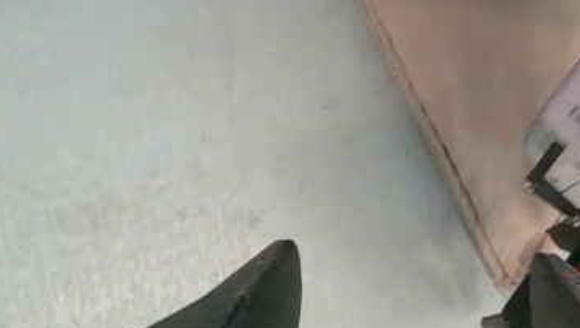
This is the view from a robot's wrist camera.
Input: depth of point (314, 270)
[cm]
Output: Looks like 30.4 centimetres.
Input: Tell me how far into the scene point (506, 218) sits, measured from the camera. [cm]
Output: Around 37.1 centimetres.
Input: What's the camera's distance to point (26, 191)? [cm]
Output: 23.5 centimetres or so.
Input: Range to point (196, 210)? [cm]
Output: 26.8 centimetres, roughly.
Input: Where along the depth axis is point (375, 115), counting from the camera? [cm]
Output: Approximately 30.7 centimetres.
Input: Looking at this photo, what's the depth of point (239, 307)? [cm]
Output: It's 11.0 centimetres away.
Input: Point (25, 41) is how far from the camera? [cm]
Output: That's 22.6 centimetres.
